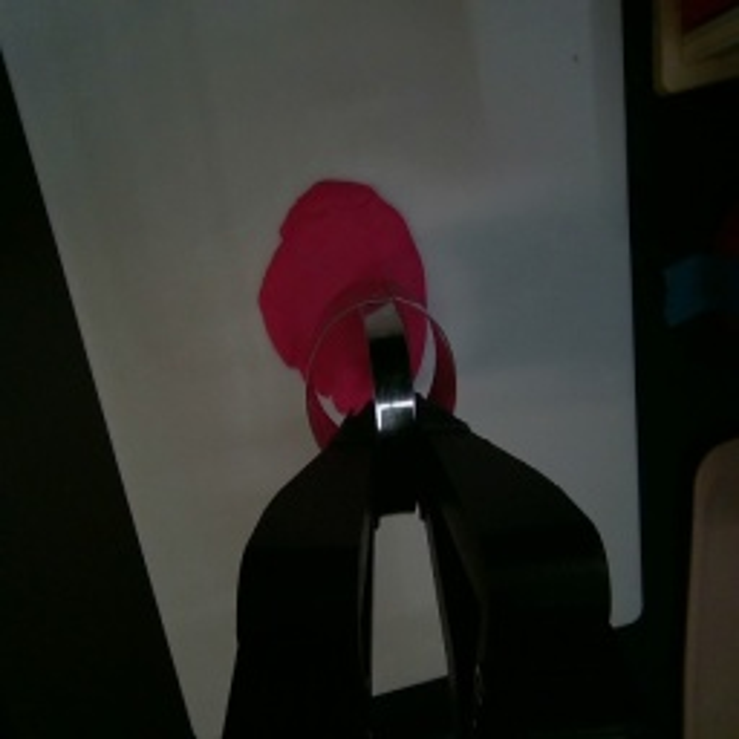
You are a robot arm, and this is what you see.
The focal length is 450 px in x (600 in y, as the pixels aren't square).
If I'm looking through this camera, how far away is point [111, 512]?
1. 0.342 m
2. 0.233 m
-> 2
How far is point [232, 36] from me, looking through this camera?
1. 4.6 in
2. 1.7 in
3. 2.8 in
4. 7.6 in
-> 4
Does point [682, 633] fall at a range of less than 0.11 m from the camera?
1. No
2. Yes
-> 1
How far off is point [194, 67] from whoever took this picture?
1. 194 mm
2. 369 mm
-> 1
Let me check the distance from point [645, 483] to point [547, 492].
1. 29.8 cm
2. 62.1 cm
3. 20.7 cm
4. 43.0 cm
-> 3
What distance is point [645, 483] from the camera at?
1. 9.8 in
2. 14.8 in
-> 1
